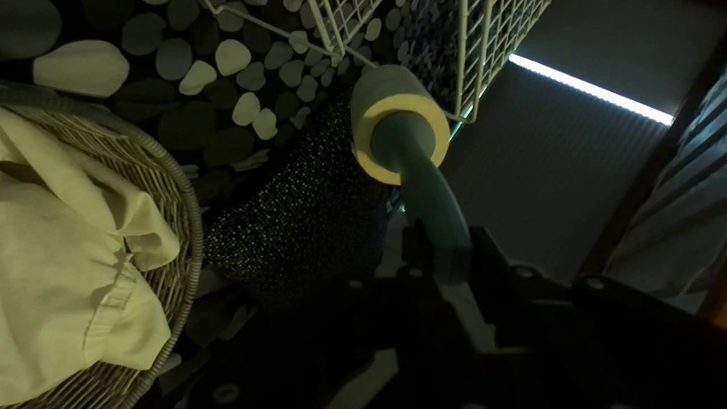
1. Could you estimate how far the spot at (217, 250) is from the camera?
Approximately 0.688 m.
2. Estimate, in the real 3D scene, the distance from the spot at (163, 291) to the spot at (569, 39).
Approximately 1.719 m.
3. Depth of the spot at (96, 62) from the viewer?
Approximately 0.454 m.
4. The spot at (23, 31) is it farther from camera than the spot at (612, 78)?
Nope.
